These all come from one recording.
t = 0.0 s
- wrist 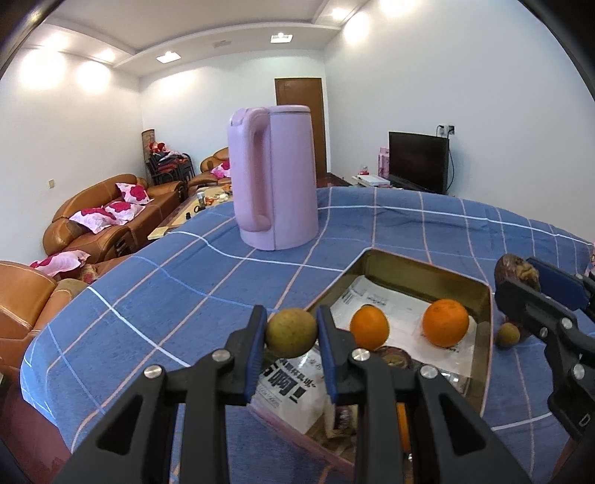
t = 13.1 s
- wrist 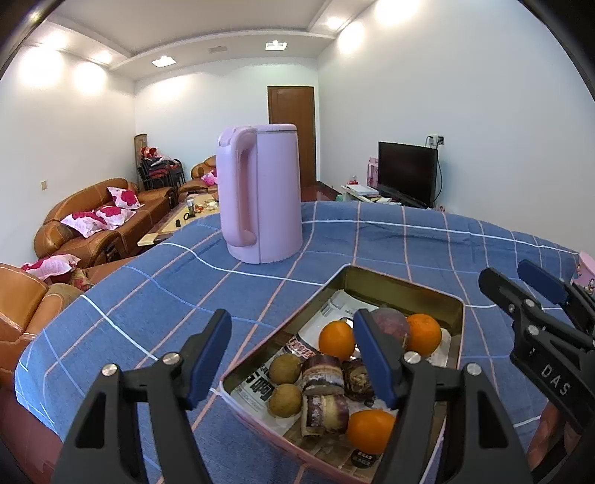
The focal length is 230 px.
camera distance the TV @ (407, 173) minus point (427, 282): 128 cm.
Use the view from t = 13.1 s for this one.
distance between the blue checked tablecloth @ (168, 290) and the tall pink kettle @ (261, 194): 19 cm.
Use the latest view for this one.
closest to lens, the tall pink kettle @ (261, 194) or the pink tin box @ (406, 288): The pink tin box.
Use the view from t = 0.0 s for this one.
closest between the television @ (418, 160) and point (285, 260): Point (285, 260).
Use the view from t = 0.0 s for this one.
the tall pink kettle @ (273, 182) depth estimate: 30 cm.
